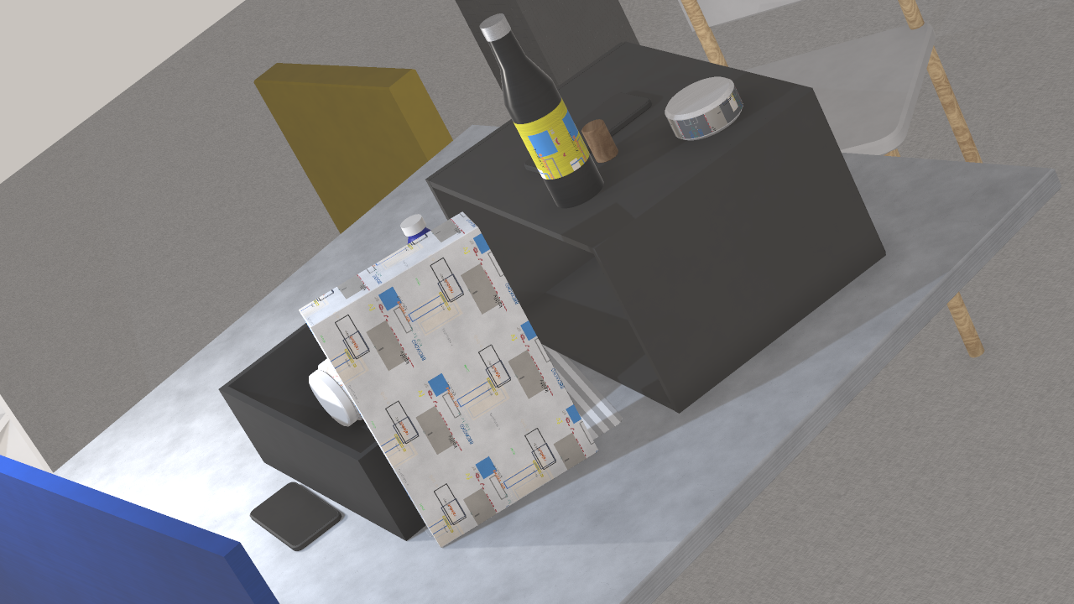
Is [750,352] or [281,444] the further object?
[281,444]

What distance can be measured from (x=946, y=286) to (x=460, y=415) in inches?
22.20

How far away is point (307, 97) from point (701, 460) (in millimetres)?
2700

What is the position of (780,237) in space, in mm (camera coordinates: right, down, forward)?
(275, -72, 2610)

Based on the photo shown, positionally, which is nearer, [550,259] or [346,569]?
[346,569]

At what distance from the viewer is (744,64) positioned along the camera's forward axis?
18.051 ft

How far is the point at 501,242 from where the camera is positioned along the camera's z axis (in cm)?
292.4

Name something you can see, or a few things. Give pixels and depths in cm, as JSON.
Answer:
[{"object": "can", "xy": [704, 108], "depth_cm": 258.8}, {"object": "box", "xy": [450, 378], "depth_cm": 252.0}]

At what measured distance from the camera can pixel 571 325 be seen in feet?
9.401

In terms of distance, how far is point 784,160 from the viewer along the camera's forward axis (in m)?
2.590

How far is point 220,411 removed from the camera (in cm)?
313.0

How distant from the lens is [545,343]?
2.864 m

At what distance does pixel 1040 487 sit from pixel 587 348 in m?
1.148

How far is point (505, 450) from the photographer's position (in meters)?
2.570

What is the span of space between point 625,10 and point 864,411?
2318 mm

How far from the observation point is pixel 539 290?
9.732 ft

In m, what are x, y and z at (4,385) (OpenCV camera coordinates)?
(-1.352, 0.212, 5.885)

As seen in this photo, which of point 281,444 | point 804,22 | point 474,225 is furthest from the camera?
point 804,22
